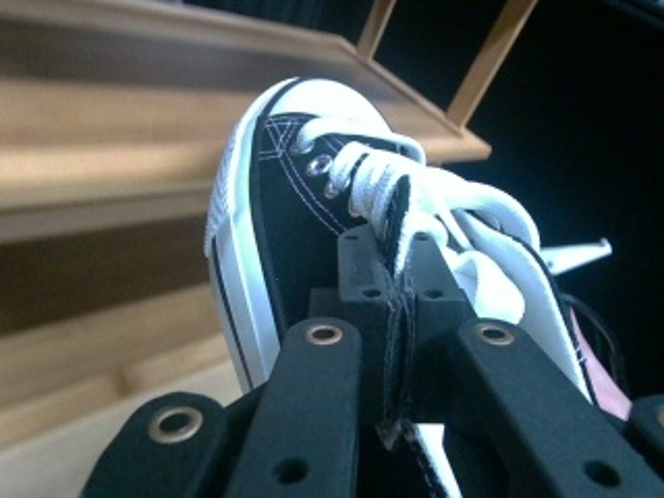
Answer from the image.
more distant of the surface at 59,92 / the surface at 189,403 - The surface at 59,92.
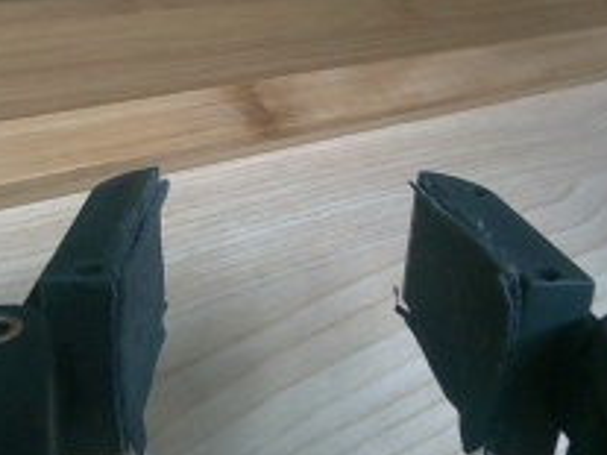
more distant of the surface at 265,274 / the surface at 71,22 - The surface at 71,22.
